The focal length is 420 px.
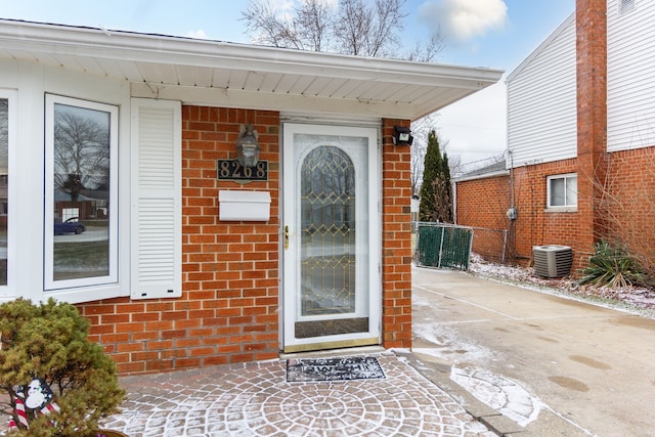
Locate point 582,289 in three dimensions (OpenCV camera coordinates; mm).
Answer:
(4938, 1366, 8133)

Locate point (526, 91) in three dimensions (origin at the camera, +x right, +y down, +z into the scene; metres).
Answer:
(5.15, -3.28, 10.88)

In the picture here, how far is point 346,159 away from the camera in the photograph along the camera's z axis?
4.07 m

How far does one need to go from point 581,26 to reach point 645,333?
6829mm

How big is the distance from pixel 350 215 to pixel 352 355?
4.31 ft

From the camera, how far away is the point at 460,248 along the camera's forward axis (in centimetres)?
1096

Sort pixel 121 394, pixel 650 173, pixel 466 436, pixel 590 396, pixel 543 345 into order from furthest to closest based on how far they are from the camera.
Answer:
1. pixel 650 173
2. pixel 543 345
3. pixel 590 396
4. pixel 466 436
5. pixel 121 394

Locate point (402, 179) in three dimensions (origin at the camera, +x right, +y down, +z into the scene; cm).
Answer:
(73, -38, 409)

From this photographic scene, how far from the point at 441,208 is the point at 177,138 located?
39.2 feet

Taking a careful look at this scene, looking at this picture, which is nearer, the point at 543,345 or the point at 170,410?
the point at 170,410

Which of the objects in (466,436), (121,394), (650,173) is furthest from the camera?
(650,173)

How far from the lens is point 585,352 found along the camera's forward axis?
4.37 metres

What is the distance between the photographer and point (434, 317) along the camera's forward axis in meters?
5.88

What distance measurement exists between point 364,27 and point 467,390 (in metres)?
13.7

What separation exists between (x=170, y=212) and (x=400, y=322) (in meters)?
2.37

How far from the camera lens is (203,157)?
3615 millimetres

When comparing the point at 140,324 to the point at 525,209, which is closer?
the point at 140,324

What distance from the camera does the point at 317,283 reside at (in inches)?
159

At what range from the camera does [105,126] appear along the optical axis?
133 inches

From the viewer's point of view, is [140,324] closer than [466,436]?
No

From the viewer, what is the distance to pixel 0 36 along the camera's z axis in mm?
2664

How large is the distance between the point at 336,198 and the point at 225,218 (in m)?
1.08

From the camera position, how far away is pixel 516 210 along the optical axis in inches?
440
